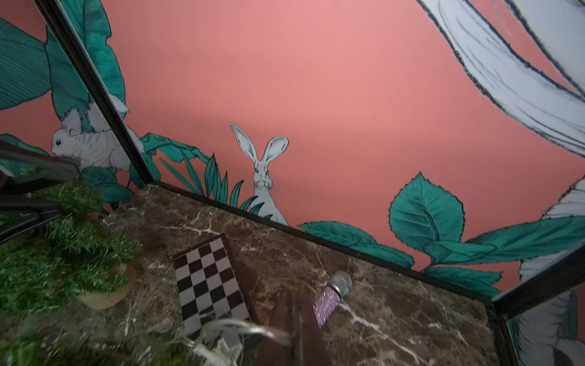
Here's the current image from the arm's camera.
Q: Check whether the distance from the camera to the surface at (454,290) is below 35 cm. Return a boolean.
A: false
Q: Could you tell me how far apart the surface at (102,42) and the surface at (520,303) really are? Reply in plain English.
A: Around 118.4 cm.
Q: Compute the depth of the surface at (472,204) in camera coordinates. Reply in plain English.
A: The surface at (472,204) sits about 41.1 cm away.
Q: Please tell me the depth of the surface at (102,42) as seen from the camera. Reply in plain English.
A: Approximately 53.3 cm.
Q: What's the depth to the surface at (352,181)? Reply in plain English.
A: The surface at (352,181) sits about 49.3 cm away.
